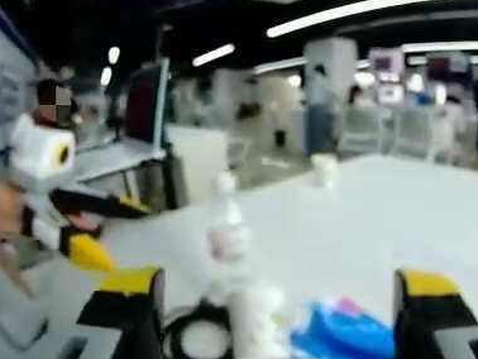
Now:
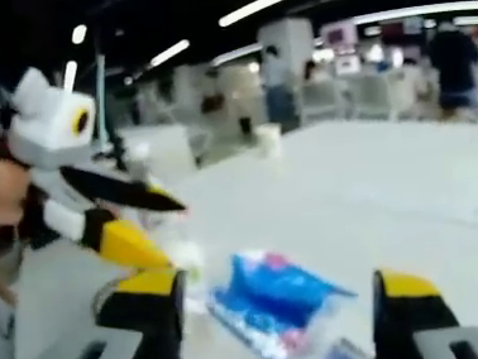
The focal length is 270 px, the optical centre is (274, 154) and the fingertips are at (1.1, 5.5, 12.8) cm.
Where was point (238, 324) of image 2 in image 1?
out of view
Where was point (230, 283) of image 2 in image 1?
[308, 328]
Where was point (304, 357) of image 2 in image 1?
out of view
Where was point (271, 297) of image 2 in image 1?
[348, 343]
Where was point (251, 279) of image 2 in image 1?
[328, 326]
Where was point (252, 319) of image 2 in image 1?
out of view
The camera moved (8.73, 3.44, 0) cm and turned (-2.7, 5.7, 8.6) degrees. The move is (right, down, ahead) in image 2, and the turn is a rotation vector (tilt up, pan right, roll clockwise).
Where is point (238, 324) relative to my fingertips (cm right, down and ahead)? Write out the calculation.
Match in image 1: out of view, so can't triangulate
Estimated depth ≈ 22.2 cm
Right of the camera ≈ -3.5 cm
Down from the camera ≈ 16.5 cm
Offset = (right, down, depth) - fingertips = (-3.5, 16.5, 22.2) - (1.1, 5.5, 12.8) = (-4.6, 11.0, 9.4) cm
If I closed now, would that point be between the fingertips? no
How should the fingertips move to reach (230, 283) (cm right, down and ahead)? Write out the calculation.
Match in image 1: (308, 328)
Lens distortion: too large to triangulate
Estimated depth ≈ 27.0 cm
Right of the camera ≈ -4.8 cm
Down from the camera ≈ 14.3 cm
Offset = (right, down, depth) - fingertips = (-4.8, 14.3, 27.0) - (1.1, 5.5, 12.8) = (-5.9, 8.8, 14.2) cm
If I closed now, would that point be between the fingertips? no
